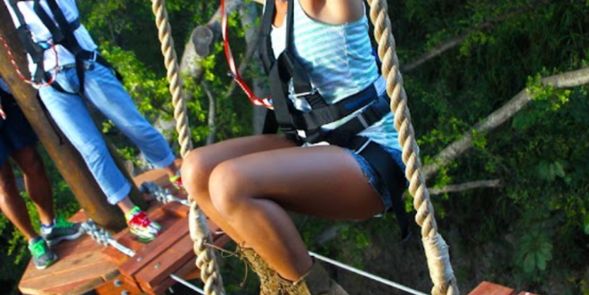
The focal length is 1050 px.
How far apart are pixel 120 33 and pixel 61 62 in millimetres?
4260

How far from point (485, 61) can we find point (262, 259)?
519 centimetres

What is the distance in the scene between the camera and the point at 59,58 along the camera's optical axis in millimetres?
4155

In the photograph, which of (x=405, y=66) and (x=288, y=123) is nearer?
(x=288, y=123)

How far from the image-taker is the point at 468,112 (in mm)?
7005

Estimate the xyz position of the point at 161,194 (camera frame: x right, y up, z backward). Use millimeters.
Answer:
(-578, -206, -4579)

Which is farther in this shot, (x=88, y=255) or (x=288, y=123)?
(x=88, y=255)

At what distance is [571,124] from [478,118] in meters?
0.66

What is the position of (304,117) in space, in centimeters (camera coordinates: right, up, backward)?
(2, 8, -263)

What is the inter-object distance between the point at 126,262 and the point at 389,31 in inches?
88.7

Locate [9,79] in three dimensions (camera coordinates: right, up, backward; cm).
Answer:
(-120, 29, -443)

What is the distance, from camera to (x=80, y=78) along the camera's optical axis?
4199mm

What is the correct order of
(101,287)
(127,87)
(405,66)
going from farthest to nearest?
(405,66)
(127,87)
(101,287)

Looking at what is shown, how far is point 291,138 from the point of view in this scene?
277cm

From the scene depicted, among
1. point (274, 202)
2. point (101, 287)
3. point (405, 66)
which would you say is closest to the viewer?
point (274, 202)

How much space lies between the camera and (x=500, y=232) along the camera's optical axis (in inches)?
307

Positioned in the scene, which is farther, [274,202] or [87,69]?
[87,69]

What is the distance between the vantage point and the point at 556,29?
7302 mm

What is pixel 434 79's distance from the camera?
26.0ft

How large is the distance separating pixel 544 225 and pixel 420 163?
509 cm

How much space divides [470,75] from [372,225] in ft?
4.38

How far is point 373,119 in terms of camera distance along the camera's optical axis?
2.60m

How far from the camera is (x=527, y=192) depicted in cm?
674
